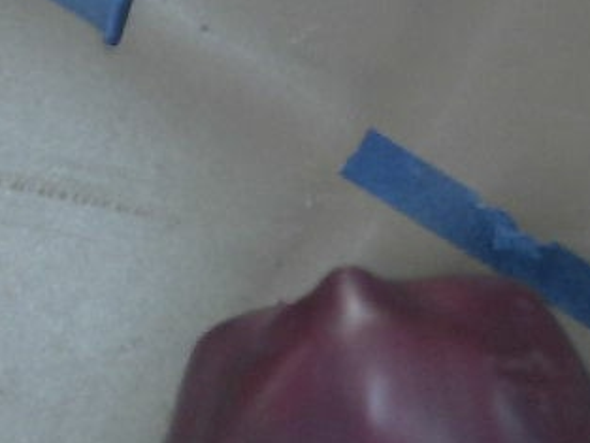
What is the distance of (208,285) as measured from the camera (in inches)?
6.36

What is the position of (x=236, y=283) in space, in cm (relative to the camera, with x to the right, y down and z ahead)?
(-1.1, 1.1, 16.1)

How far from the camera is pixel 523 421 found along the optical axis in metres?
0.14

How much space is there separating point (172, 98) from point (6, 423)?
0.07 metres

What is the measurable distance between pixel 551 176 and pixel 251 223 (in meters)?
0.05

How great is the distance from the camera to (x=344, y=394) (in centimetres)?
14.3

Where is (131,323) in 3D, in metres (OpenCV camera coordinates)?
(-0.030, 0.019, 0.163)

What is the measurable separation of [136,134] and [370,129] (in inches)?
1.66

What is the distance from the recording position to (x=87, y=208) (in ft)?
0.53

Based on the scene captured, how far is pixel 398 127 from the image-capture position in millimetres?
158

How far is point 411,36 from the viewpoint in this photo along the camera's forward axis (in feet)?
0.51

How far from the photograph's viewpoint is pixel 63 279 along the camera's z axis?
6.44 inches

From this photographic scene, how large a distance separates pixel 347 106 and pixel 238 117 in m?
0.02

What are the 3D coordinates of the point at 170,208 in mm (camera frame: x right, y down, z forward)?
(-23, -2, 161)

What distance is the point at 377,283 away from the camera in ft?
0.53

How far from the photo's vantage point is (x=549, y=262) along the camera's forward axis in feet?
0.51

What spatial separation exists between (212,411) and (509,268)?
0.195 ft

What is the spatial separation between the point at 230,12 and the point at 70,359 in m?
0.07
